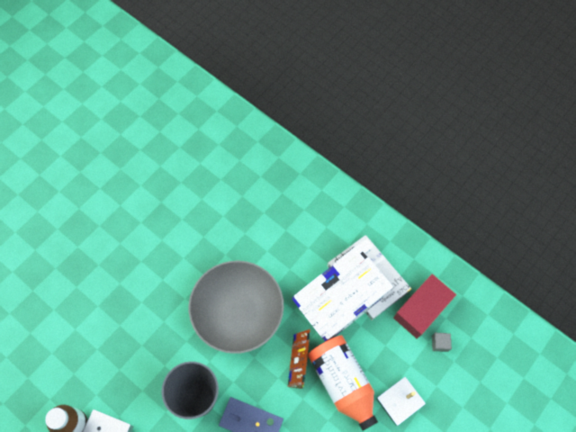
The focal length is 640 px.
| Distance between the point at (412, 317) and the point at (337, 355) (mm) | 156 |
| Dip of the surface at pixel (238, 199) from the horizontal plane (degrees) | 0 |
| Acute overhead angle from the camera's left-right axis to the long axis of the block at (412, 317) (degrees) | 47 |
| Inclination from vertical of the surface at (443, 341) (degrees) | 90 |
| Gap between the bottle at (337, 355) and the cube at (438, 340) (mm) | 133 |
